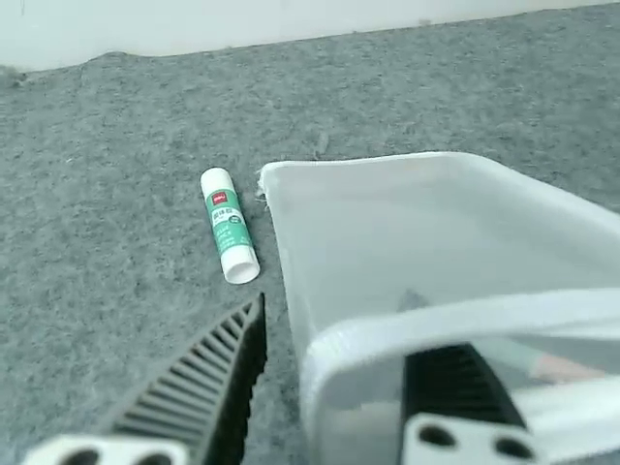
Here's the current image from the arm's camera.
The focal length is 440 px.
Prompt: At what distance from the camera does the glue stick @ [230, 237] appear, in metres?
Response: 0.281

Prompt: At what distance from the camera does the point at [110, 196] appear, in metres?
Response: 0.326

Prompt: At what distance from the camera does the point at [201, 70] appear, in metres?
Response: 0.423

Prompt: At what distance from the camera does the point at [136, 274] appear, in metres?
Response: 0.280

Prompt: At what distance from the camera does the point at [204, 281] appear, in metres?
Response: 0.273

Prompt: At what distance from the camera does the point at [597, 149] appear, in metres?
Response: 0.336

